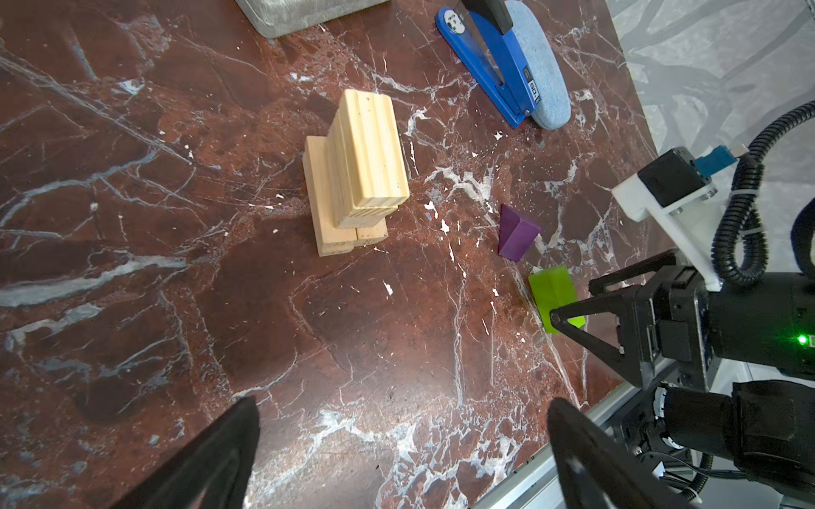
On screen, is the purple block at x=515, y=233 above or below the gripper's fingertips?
In the frame, the purple block at x=515, y=233 is above the gripper's fingertips.
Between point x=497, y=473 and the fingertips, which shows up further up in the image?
In the image, the fingertips appear further up.
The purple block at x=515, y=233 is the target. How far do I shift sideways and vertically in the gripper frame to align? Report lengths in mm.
Move 116 millimetres to the right and 26 millimetres down.
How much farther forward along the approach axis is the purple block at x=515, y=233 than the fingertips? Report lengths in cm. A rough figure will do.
About 21 centimetres, forward only.
